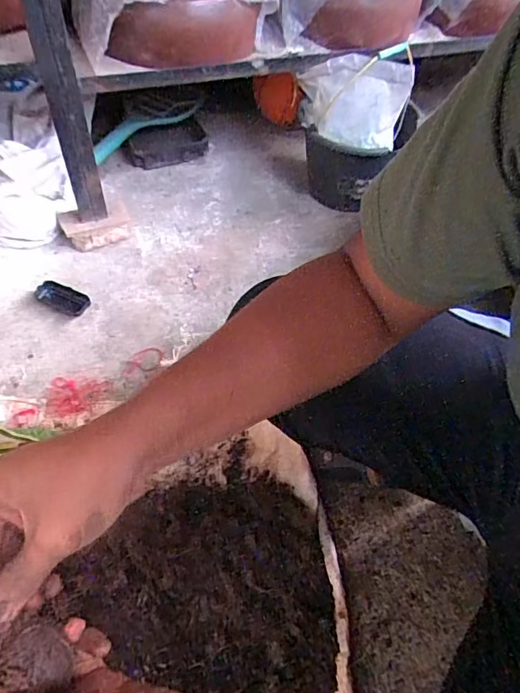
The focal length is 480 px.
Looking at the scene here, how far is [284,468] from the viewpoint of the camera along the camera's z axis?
77.6 centimetres

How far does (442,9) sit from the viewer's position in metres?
1.005

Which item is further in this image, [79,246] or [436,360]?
[79,246]

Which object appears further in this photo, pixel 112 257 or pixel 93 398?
pixel 112 257

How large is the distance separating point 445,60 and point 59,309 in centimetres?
100.8

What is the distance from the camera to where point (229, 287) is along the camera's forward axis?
1.002 metres

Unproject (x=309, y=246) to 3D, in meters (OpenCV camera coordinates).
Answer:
(0.111, -0.226, 1.079)

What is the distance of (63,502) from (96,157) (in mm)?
1000

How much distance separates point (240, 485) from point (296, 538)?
120 millimetres

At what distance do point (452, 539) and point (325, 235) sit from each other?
2.210 feet

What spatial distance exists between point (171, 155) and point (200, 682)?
1.082 meters

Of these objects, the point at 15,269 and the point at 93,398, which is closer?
the point at 93,398

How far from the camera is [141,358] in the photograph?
2.927 ft

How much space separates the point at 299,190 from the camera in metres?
1.165

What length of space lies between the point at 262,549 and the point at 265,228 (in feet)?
2.295

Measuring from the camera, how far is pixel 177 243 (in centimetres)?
106.2

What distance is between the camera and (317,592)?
68.1 cm

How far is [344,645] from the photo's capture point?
65.8cm

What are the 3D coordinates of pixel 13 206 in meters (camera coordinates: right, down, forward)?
(-0.490, -0.277, 0.949)

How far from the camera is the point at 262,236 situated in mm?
1088

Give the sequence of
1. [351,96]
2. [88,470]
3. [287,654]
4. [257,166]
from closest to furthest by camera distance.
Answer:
[88,470]
[287,654]
[351,96]
[257,166]

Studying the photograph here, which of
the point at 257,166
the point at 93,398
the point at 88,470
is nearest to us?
the point at 88,470

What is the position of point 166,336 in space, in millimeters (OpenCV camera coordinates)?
(-180, -19, 921)
